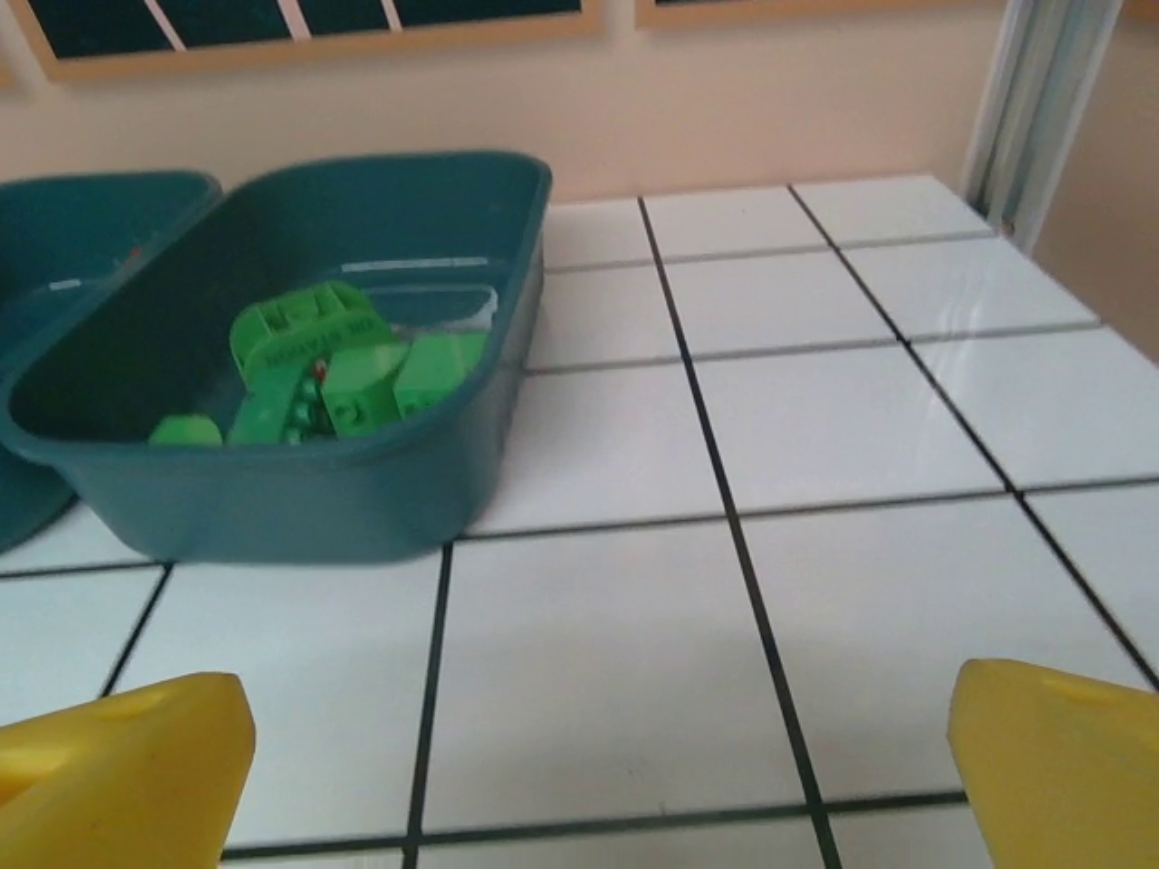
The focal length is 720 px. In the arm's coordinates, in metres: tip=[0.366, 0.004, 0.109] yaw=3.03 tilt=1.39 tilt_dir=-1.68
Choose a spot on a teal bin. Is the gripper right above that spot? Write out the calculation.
Teal bin: at (421, 230)
Spot straight below the gripper: below the image
Error right in the image ≈ -0.092 m
Error up in the image ≈ 0.333 m
Image right, in the arm's axes = (cos(yaw), sin(yaw)) = (cos(3.03), sin(3.03)) = (-0.994, 0.111)
Image up, in the arm's axes = (-sin(yaw), cos(yaw)) = (-0.111, -0.994)
Move = error right * image right + error up * image up = -0.092 * (-0.994, 0.111) + 0.333 * (-0.111, -0.994) = (0.054, -0.341) m
Goal = tip + move = (0.366, 0.004) + (0.054, -0.341) = (0.420, -0.337) m
Length of the move = sqrt(0.054^2 + (-0.341)^2) = 0.345 m
Lined up (within 0.02 m)? 0.345 >= 0.02, so no
